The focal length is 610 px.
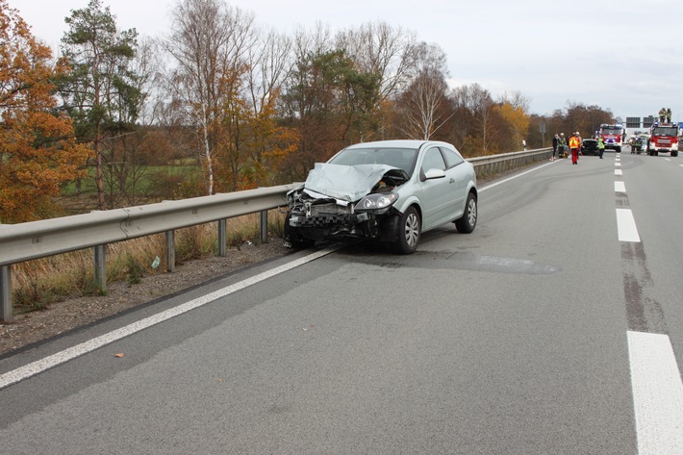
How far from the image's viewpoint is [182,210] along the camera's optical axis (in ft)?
24.4

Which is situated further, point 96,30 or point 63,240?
point 96,30

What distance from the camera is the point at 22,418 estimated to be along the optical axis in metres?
3.43

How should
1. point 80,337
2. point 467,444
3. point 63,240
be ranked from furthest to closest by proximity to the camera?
point 63,240, point 80,337, point 467,444

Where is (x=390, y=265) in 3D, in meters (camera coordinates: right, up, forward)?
(0.61, -0.48, 7.68)

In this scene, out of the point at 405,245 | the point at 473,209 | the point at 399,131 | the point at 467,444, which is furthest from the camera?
the point at 399,131

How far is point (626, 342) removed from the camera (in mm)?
4773

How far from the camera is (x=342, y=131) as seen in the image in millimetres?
50562

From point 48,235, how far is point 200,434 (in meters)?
3.24

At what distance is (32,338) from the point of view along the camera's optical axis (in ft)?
15.8

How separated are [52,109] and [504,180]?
2551 cm

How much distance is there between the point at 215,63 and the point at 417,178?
134ft

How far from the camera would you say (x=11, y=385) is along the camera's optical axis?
12.8 feet

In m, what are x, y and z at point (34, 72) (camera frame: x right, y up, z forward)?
(-15.69, 7.91, 31.31)

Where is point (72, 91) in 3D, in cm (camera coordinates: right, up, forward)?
(-1633, 824, 3725)

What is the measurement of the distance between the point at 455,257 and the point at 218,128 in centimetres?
3841

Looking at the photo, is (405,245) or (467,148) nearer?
(405,245)

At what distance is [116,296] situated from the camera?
6.05 m

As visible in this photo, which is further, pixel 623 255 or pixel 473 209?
pixel 473 209

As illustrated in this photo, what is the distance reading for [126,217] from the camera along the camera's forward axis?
6570 mm

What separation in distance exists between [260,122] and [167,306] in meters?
39.8

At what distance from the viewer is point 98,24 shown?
131 ft

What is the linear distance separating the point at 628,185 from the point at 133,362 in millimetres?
19649
